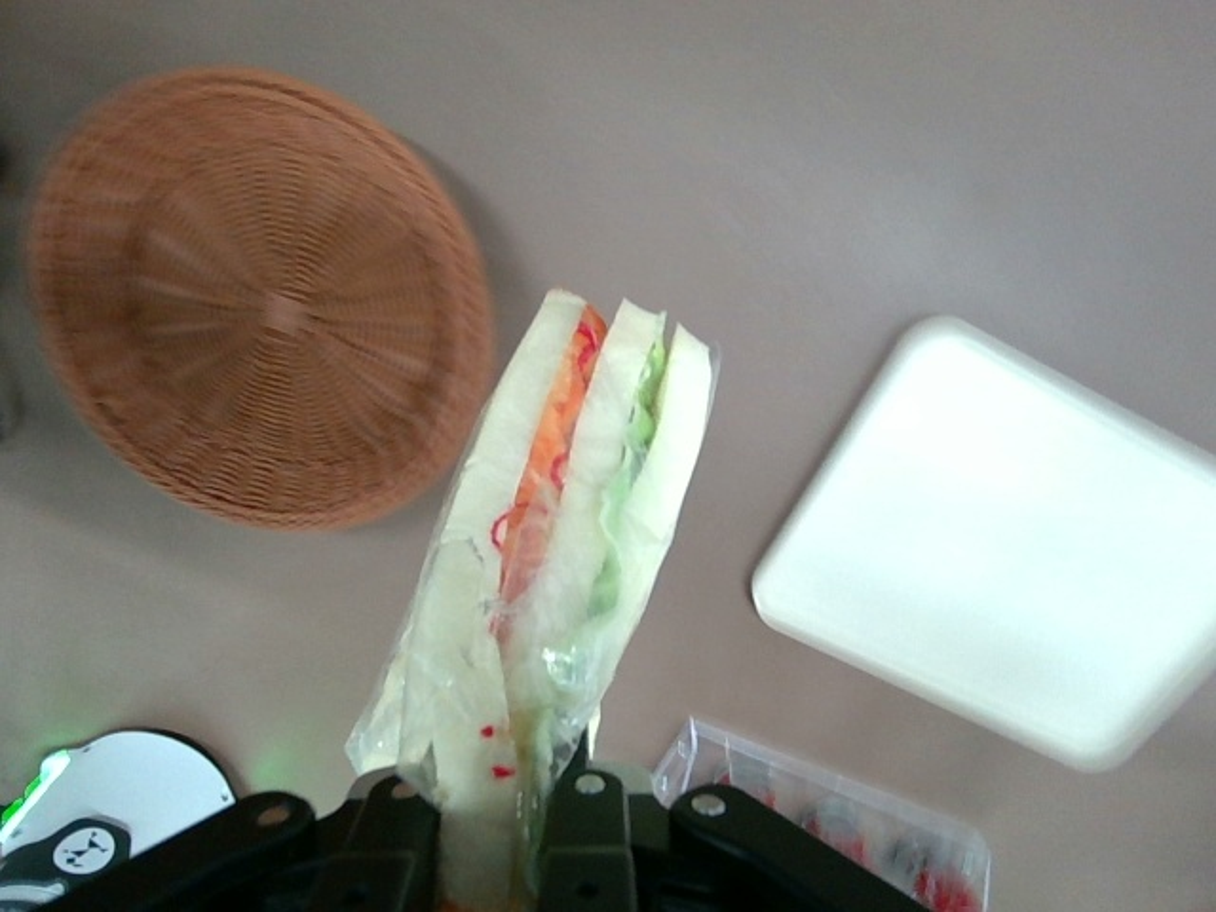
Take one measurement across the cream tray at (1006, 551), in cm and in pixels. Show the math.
Actual size ≈ 27.1 cm
Edges: (939, 703), (1103, 399)
Size in pixels = √((1103 - 939)² + (703 - 399)²) = 345 px
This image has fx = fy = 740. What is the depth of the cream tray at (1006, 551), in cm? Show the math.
Distance from the camera = focal length × actual size / size in pixels = 740 × 27.1 / 345 = 58.1 cm
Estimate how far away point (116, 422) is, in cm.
50.4
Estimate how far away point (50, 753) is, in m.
0.644
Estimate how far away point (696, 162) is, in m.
0.483
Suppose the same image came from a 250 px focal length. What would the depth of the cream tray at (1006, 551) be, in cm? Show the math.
Distance from the camera = focal length × actual size / size in pixels = 250 × 27.1 / 345 = 19.6 cm
